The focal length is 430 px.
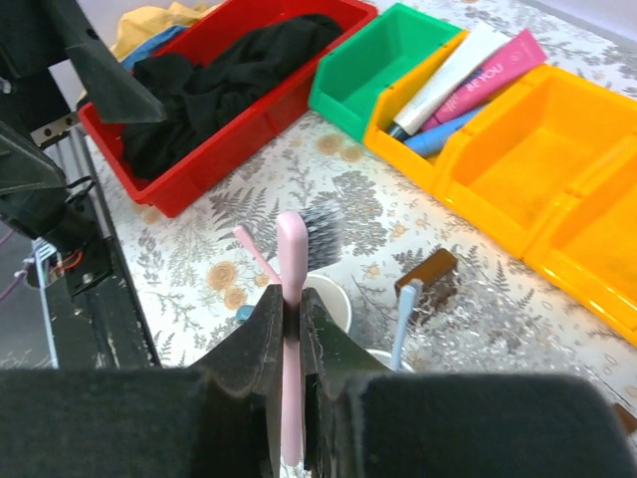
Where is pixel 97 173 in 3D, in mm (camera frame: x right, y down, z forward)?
(-388, -114, 732)

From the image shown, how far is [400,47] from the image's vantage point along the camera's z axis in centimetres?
65.4

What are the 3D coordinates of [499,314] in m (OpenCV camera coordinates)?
(0.179, 0.075, 0.436)

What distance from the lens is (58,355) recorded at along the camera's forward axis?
54.7cm

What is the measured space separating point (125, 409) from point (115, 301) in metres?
0.605

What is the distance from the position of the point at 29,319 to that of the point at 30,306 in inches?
0.92

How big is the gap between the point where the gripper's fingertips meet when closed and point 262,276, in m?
0.389

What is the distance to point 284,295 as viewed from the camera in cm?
12.5

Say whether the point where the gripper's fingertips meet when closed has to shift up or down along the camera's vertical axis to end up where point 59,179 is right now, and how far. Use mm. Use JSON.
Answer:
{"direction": "up", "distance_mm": 54}

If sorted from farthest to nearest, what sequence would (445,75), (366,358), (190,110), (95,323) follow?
1. (190,110)
2. (95,323)
3. (445,75)
4. (366,358)

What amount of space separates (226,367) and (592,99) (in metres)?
0.509

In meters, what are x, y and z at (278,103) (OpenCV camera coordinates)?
(-0.058, -0.192, 0.607)

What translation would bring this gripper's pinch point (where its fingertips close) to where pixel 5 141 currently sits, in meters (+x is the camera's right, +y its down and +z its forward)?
(-0.169, -0.075, 0.085)

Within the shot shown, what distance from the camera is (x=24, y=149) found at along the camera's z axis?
0.236 metres

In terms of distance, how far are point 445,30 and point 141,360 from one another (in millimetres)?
565

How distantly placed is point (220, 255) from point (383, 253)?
0.215 meters

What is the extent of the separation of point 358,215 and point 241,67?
0.261m

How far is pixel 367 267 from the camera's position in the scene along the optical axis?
50.1cm

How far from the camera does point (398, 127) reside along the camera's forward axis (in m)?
0.545

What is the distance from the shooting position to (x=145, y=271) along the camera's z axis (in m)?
0.587

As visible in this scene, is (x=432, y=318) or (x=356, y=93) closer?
(x=432, y=318)

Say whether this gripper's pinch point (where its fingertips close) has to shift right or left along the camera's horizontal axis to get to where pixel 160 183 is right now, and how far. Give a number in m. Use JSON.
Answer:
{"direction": "left", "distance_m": 0.199}

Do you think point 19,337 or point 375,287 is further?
point 19,337

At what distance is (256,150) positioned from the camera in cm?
64.4

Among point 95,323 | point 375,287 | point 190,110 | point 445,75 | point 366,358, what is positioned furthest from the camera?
point 190,110

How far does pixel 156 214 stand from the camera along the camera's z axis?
2.097ft

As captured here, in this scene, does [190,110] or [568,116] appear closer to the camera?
[568,116]
